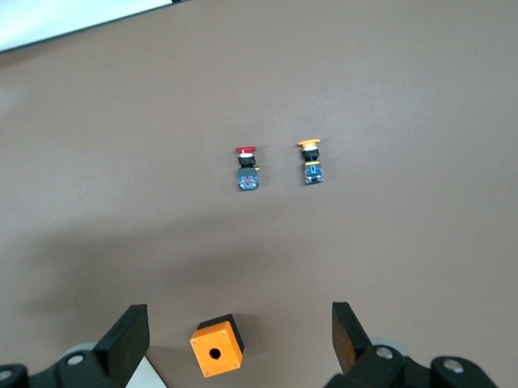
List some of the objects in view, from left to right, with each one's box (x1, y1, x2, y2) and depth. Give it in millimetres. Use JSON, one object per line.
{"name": "orange and black cube", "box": [190, 314, 244, 377], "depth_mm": 564}
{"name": "blue toy with yellow top", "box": [298, 138, 323, 184], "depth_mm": 549}

